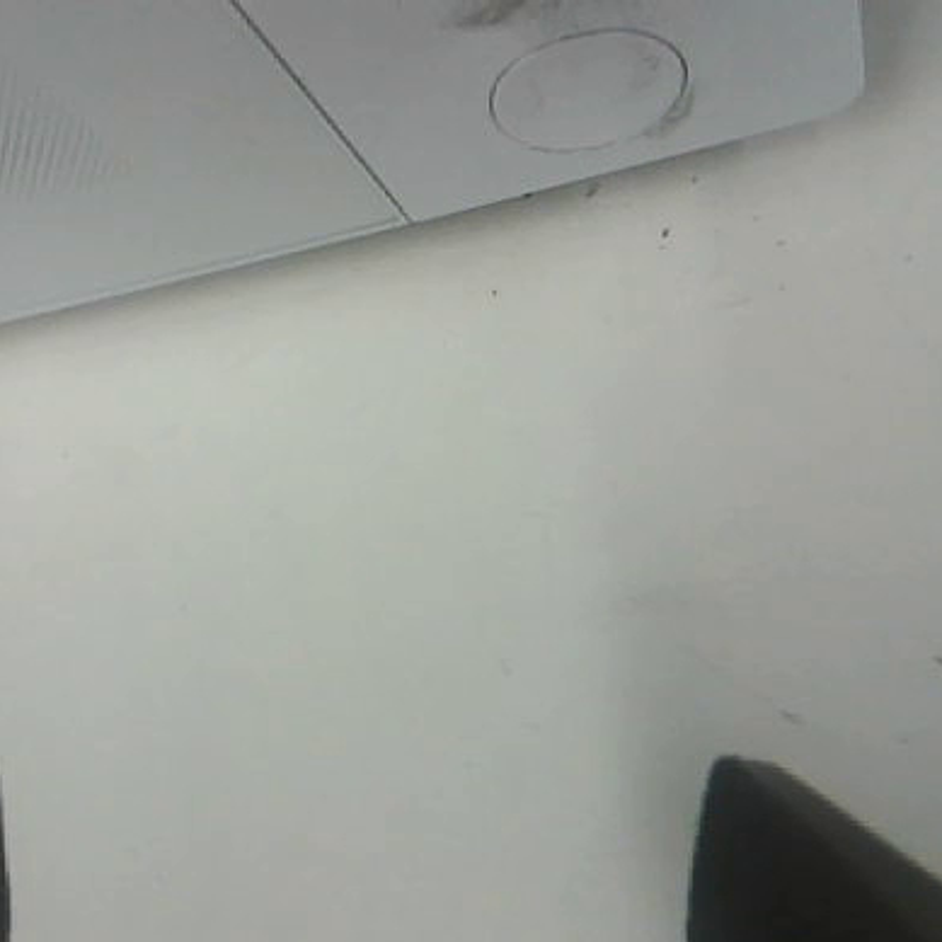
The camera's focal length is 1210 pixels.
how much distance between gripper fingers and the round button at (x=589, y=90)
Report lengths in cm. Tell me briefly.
16.5 cm.
